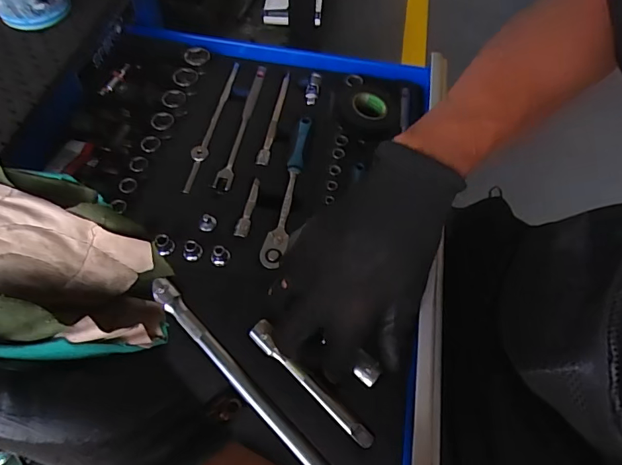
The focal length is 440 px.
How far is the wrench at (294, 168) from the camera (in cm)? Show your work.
Edge pixels: (311, 121), (267, 268)
Actual span parallel to the image plane: about 15.2 cm
Span in the image = sqrt((311 - 267)^2 + (268 - 121)^2) = 153 px
Depth = focal length * actual span / span in the image = 440 * 15.2 / 153 = 43.7 cm
